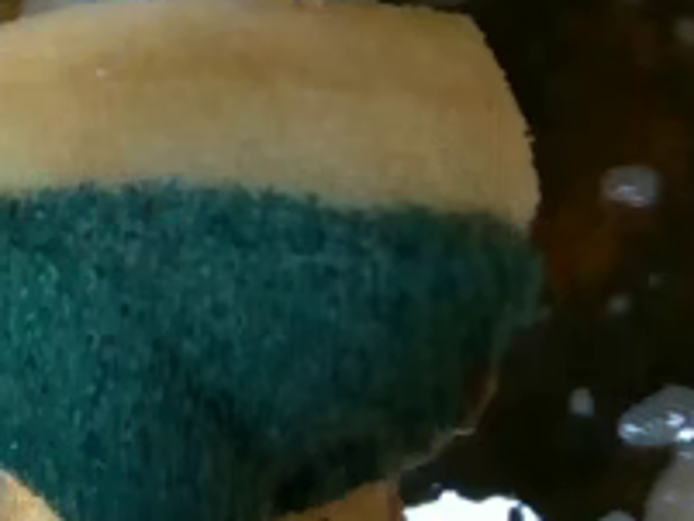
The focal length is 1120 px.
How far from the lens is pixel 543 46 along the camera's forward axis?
144 mm

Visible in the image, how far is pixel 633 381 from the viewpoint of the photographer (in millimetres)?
160

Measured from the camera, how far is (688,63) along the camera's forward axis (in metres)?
0.143

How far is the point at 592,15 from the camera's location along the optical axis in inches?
5.58

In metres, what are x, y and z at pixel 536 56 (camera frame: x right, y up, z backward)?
(0.023, 0.026, -0.145)

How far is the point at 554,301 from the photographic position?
6.17 inches

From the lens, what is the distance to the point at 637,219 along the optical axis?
151mm

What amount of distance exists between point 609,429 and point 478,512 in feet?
0.075

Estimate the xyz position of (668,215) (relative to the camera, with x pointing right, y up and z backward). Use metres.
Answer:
(0.040, 0.006, -0.151)

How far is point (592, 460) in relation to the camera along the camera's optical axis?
16.6 centimetres

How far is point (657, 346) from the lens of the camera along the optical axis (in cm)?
15.8
